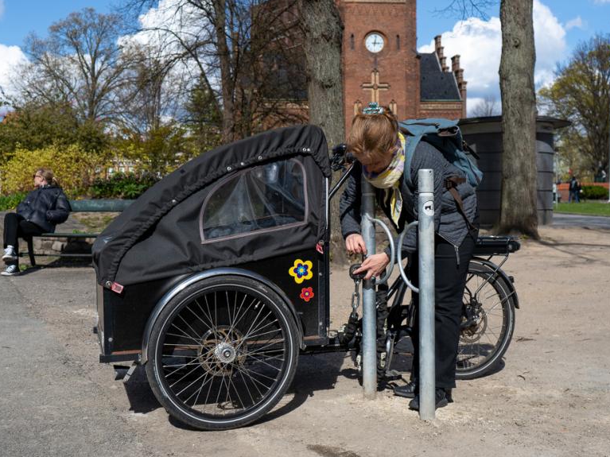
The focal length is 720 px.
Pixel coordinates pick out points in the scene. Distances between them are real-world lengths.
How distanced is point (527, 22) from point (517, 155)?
2471 millimetres

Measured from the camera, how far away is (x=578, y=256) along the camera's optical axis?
11.0m

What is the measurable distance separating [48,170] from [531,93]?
27.2 ft

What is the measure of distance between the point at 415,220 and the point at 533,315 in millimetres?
3560

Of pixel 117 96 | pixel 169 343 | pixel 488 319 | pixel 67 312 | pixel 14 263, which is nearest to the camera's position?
pixel 169 343

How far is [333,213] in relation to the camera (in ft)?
32.7

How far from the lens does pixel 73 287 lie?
9132 millimetres

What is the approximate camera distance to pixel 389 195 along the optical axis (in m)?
4.25

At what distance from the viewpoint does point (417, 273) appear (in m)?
4.30

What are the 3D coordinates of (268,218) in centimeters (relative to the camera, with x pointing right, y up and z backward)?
(-21, 6, -412)

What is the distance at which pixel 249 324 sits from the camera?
4030mm

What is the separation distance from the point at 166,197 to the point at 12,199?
41.0 ft

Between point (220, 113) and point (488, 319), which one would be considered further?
point (220, 113)

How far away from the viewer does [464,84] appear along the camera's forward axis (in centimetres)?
6358

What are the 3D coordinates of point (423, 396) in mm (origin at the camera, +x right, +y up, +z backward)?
(652, -923, -3939)

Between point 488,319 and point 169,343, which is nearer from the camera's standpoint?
point 169,343

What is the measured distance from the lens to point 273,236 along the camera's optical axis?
407cm

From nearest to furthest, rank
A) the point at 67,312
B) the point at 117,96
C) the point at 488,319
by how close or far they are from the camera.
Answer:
the point at 488,319
the point at 67,312
the point at 117,96

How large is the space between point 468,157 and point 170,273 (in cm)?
183

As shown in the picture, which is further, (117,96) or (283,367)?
(117,96)

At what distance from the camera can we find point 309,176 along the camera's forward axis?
13.8ft

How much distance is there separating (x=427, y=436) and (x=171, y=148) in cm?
1589

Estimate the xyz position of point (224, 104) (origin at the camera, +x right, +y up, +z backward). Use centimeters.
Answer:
(-239, 370, -2154)
